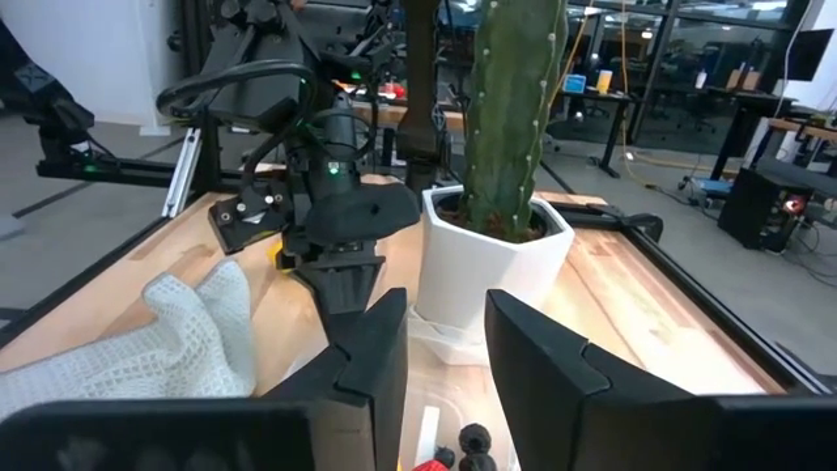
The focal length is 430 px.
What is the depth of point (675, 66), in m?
4.413
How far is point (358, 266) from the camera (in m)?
0.298
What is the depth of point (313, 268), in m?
0.294
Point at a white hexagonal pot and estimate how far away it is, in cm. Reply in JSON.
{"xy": [497, 262], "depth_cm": 35.4}
